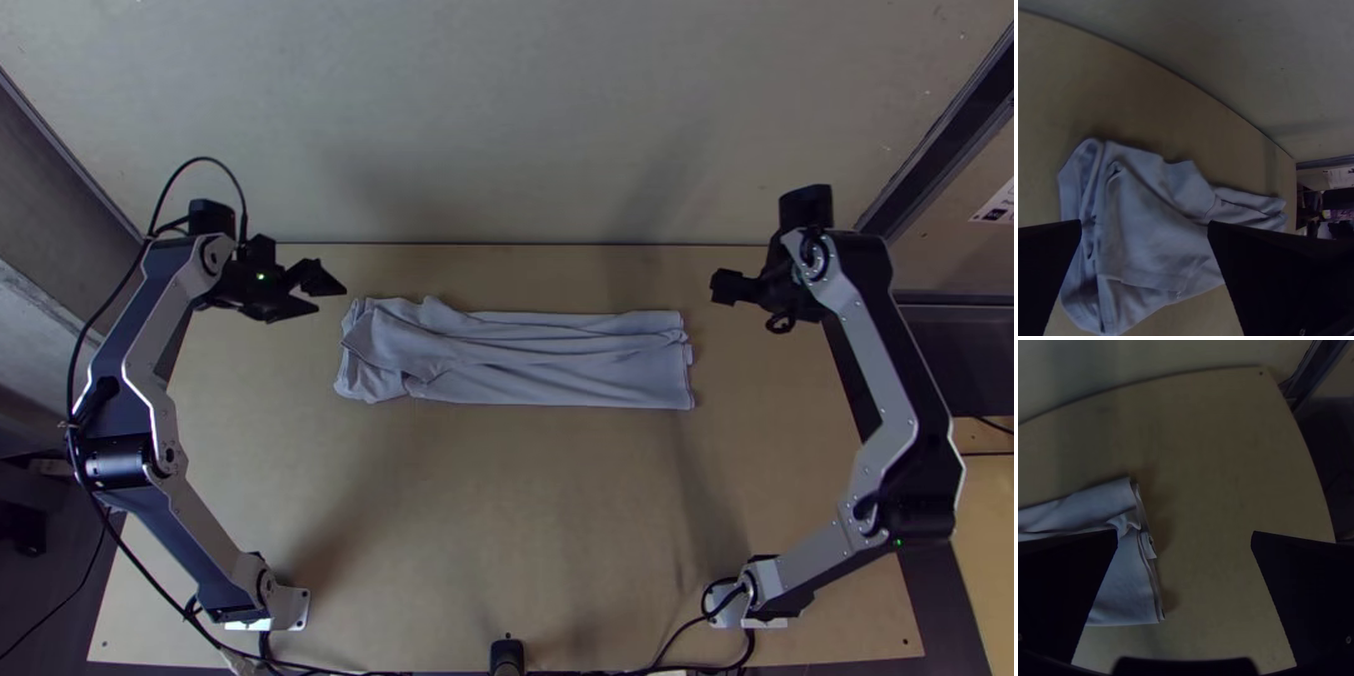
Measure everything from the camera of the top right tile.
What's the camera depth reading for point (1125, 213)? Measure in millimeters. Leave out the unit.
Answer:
231
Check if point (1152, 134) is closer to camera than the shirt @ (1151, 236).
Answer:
nope
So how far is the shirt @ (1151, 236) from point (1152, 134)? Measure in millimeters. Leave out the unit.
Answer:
136
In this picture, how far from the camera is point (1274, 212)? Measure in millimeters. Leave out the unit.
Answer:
596
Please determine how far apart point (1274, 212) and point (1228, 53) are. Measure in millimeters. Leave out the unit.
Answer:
464
